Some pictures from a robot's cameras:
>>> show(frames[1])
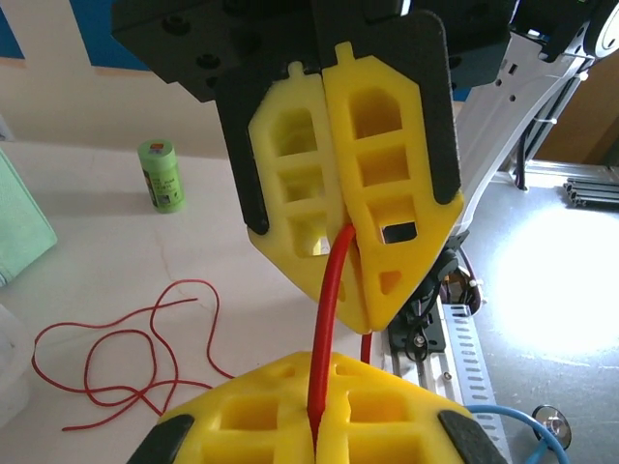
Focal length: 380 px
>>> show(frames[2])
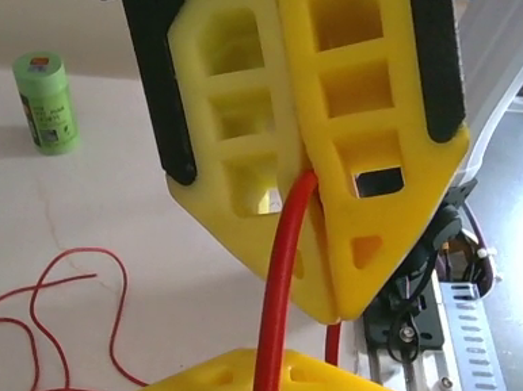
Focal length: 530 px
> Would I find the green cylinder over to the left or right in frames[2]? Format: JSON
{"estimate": "left"}
